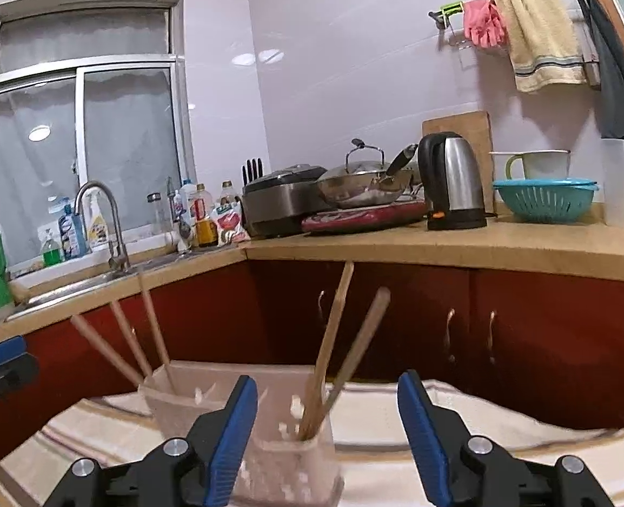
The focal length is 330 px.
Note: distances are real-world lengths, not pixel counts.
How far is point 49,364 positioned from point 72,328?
0.12 metres

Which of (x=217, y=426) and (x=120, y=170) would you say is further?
(x=120, y=170)

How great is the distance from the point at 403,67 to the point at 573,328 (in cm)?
108.9

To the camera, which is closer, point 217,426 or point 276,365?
point 217,426

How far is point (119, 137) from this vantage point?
142.5 cm

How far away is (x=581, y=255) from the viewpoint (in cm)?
36.6

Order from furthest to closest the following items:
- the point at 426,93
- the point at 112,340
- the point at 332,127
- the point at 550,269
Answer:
the point at 332,127, the point at 426,93, the point at 112,340, the point at 550,269

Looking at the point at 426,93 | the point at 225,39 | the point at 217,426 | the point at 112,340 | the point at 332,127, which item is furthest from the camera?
the point at 225,39

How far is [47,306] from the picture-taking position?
652 mm

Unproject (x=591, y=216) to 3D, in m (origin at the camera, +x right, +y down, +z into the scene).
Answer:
(0.727, -0.130, 0.643)

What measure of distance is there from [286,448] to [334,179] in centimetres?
82.0

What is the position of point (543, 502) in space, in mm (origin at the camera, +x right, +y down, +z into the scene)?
(59, 60, 50)

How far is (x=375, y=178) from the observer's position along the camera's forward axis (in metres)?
0.90

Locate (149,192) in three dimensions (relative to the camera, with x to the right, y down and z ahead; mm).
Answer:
(-816, -330, 1521)

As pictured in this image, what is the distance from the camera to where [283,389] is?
11.28 inches

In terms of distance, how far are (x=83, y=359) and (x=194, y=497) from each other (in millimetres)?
877

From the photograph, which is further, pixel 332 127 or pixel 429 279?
pixel 332 127

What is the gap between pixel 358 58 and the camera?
1.23 meters

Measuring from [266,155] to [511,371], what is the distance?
1.62 m

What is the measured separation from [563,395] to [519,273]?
0.770 feet

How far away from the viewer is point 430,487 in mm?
65

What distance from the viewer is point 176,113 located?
5.125 ft

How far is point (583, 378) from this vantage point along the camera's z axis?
0.38m
